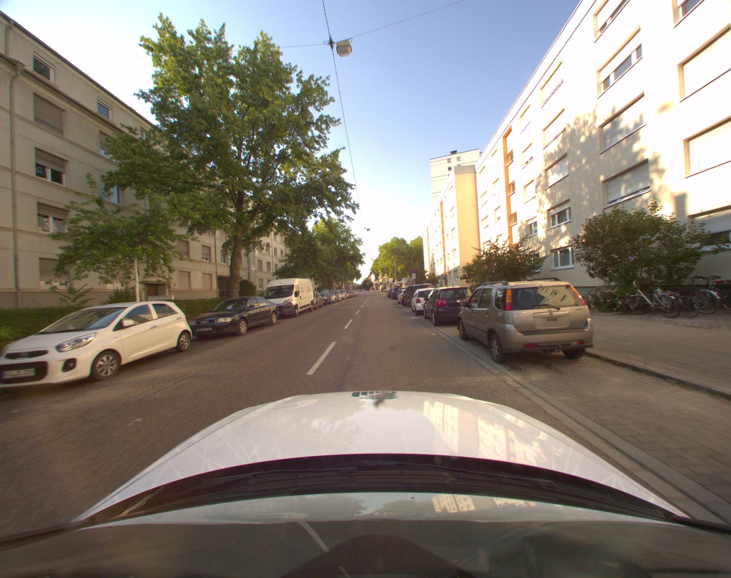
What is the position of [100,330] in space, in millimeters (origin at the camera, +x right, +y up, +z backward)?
(-5301, -829, -5360)

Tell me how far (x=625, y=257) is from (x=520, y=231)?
12899 mm

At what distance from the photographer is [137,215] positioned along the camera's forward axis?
441 inches

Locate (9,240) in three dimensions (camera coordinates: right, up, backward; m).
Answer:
(-18.13, 2.35, -13.73)

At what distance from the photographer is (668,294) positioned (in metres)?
8.10

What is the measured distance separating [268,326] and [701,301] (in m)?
14.9

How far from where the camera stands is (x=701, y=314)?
26.8 feet

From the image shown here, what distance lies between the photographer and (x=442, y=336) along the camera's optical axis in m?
8.14

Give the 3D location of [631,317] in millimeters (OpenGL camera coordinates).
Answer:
(8484, -947, -8891)

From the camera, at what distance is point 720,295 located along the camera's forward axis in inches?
349

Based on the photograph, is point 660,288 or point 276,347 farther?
point 660,288

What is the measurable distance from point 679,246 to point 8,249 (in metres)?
30.0

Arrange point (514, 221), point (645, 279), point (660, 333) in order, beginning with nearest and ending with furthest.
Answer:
point (660, 333)
point (645, 279)
point (514, 221)

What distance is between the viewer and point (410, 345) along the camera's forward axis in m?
7.16

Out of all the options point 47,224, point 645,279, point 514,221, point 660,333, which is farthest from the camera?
point 514,221

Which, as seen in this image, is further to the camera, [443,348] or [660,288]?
[660,288]

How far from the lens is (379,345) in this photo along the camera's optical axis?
7.33 m

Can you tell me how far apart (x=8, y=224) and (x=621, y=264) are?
27258 mm

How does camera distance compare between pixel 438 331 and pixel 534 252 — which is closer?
pixel 438 331

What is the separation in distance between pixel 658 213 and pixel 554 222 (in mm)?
7885

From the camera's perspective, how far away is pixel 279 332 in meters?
9.91

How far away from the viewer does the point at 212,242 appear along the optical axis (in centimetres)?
3107

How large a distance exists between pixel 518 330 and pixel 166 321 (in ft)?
26.9
